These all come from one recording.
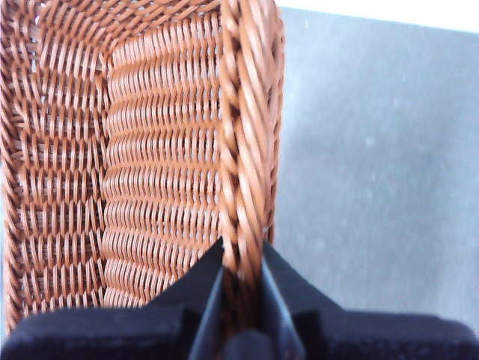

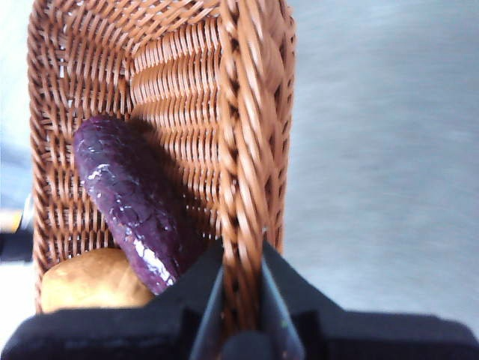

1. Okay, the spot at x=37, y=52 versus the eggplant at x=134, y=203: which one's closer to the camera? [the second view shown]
the eggplant at x=134, y=203
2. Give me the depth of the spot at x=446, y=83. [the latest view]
33.7 centimeters
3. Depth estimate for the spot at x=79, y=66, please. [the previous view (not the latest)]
22.4 centimeters
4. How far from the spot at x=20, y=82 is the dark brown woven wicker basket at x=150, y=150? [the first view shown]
8.5 centimeters
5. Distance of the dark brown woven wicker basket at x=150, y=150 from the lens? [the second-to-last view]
20.5 centimeters
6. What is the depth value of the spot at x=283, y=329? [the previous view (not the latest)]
7.6 centimeters
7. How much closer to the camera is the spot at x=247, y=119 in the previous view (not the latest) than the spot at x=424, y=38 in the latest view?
25.1 centimeters
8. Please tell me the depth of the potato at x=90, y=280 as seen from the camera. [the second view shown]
18.1 centimeters
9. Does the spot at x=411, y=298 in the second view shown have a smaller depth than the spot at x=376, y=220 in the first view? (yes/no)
yes
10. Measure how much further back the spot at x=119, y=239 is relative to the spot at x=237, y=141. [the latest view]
6.5 centimeters
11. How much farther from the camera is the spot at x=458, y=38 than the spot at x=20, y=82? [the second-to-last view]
37.7 centimeters
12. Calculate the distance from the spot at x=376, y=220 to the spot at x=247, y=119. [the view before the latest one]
40.1 centimeters
